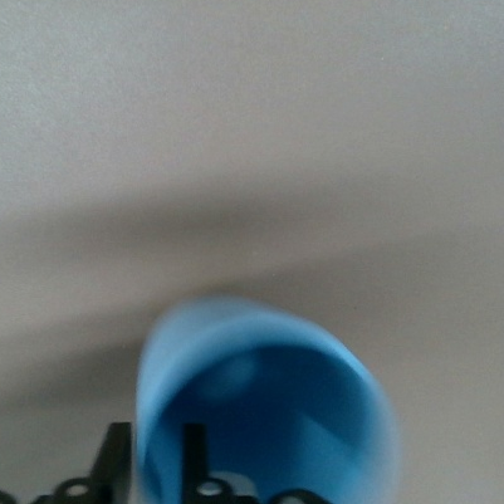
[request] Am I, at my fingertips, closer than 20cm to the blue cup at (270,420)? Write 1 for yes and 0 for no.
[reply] 1
